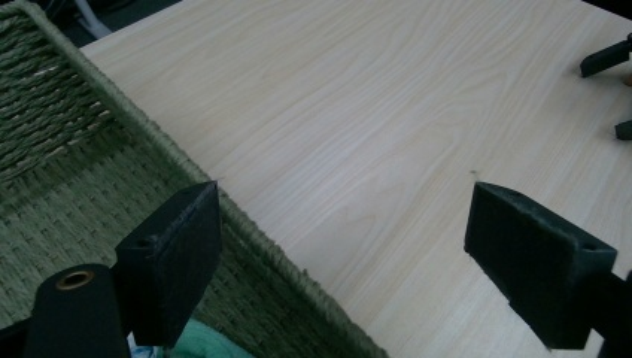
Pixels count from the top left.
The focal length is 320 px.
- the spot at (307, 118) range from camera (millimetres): 313
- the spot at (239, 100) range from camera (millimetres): 322
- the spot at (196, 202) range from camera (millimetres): 83
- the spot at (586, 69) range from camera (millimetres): 345
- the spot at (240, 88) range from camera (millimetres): 330
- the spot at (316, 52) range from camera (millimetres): 363
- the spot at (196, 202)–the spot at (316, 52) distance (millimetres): 318
